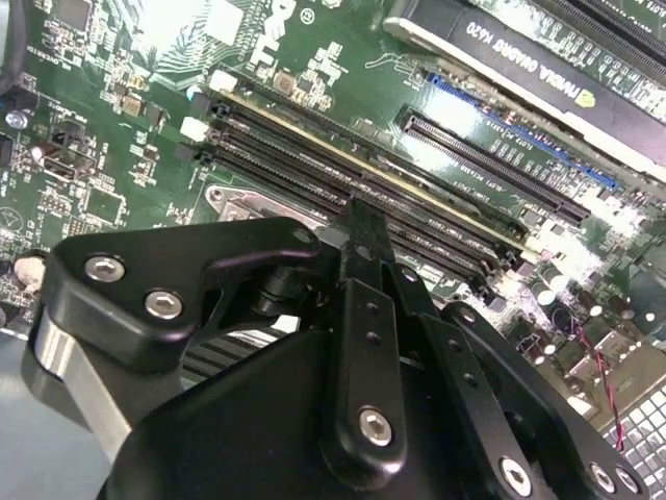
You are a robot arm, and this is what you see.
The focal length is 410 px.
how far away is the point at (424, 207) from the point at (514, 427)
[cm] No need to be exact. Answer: 11 cm.
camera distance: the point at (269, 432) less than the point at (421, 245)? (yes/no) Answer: Yes.
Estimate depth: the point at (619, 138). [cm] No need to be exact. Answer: 10 cm.
